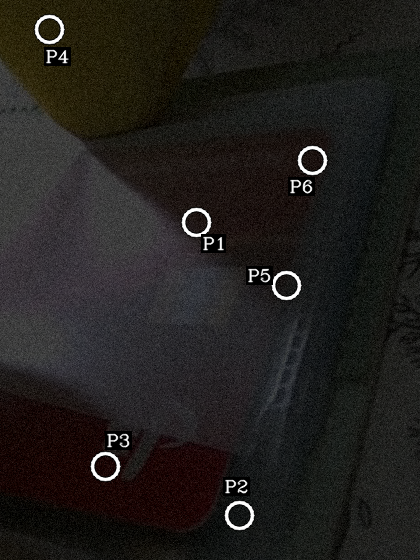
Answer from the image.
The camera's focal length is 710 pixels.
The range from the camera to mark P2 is 2.7 inches.
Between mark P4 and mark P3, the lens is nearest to mark P3.
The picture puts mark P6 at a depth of 3.7 inches.
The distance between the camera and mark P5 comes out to 3.2 inches.
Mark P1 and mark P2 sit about 1.6 inches from each other.
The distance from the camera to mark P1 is 3.7 inches.
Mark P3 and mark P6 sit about 1.9 inches from each other.
